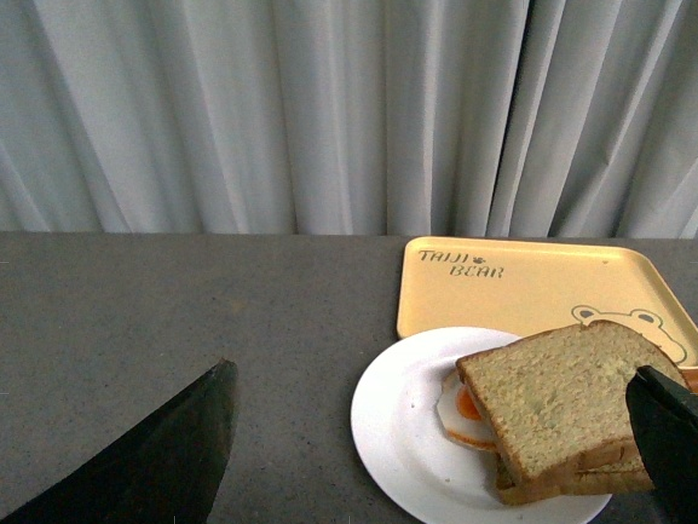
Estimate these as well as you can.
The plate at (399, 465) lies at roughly 0.351 metres from the camera.
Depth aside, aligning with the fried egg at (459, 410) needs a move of 0.049 metres right and 0.215 metres down.
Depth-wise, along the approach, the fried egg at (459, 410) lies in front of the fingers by 0.202 metres.
